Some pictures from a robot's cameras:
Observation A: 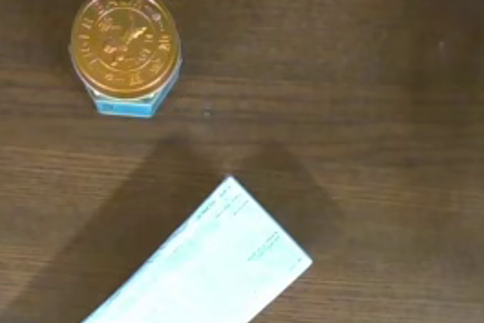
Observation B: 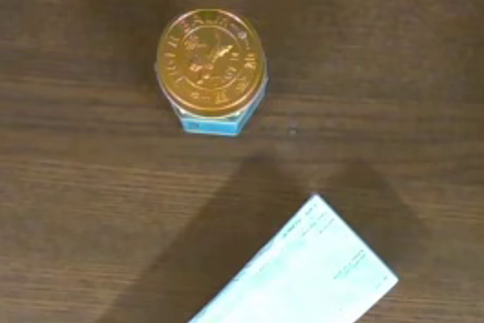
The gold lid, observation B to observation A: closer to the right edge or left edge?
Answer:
left edge
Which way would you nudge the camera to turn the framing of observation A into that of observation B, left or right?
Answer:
left
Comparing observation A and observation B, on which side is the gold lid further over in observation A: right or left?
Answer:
left
